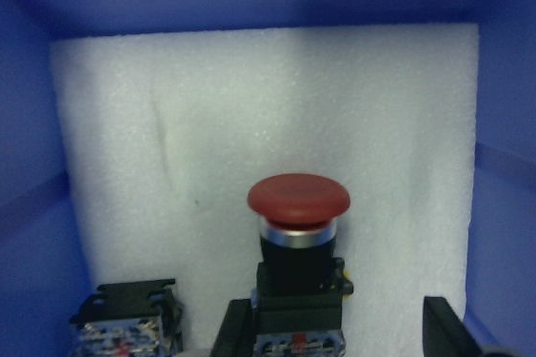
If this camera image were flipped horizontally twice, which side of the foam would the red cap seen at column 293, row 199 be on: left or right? right
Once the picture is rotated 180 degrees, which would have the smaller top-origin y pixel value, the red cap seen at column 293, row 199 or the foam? the red cap
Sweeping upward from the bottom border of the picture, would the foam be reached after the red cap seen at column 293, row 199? yes
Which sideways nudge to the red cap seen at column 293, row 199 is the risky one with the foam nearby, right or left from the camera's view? left
